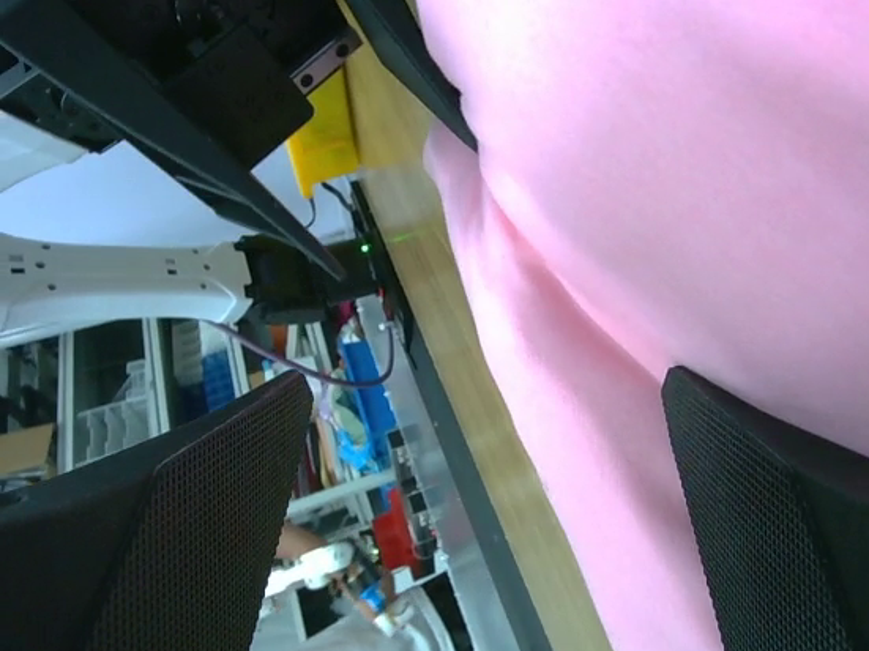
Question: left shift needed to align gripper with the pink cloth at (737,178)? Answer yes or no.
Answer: No.

